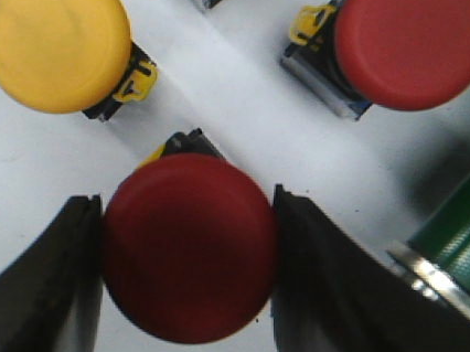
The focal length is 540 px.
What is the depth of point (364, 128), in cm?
21.2
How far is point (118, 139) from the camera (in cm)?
21.4
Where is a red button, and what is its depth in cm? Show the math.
Pixel: (191, 249)
Edges: (122, 181), (256, 315)
Size in pixels = √((256 - 122)² + (315 - 181)²) = 190 px
Real size ≈ 3.9 cm
Depth = focal length × real size / size in pixels = 540 × 3.9 / 190 = 11.1 cm
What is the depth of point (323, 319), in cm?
8.8
